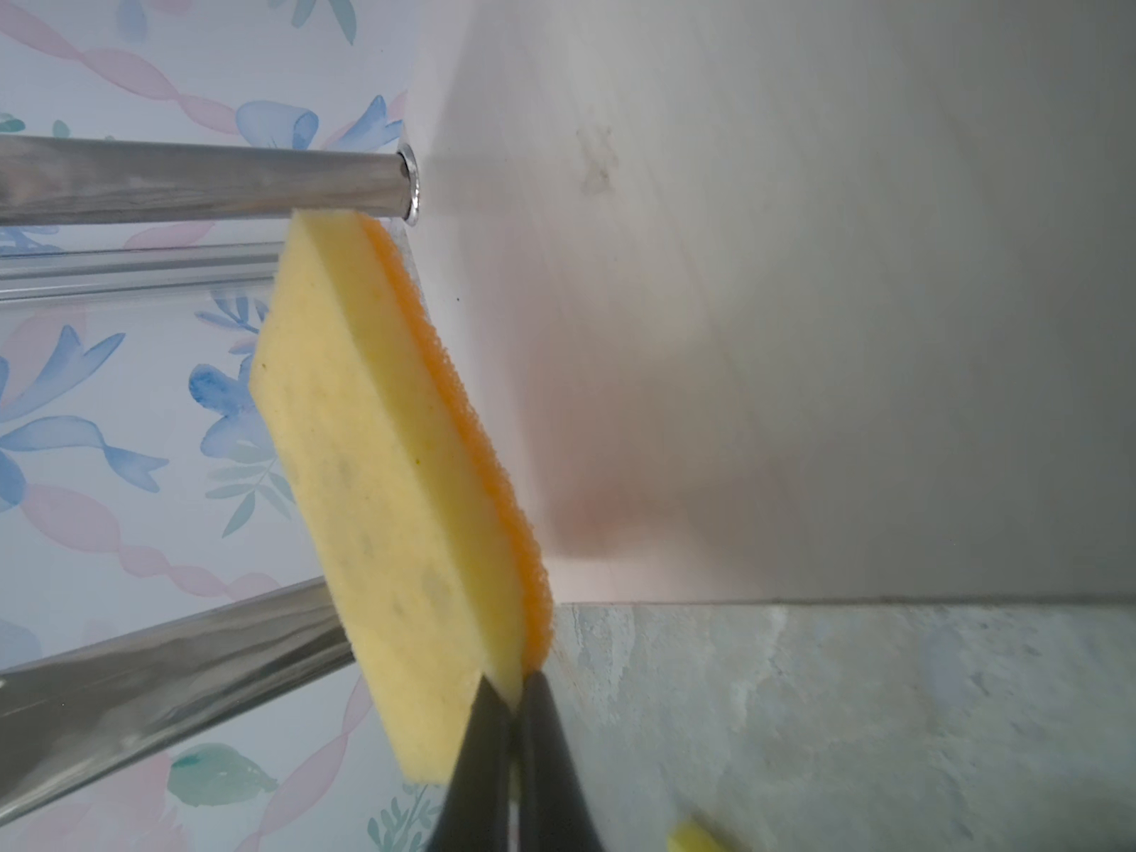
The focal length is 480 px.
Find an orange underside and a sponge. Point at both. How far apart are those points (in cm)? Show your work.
Orange underside: at (405, 291), depth ≈ 9.7 cm
Sponge: at (405, 474), depth ≈ 9.0 cm
Gap in the image plane ≈ 3.4 cm
Depth gap = 9.7 - 9.0 = 0.7 cm
Total distance = sqrt(gap in the image plane^2 + depth gap^2) = sqrt(3.4^2 + 0.7^2) = 3.5 cm
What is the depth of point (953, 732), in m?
0.122
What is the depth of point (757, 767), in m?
0.185
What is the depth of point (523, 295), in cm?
14.4
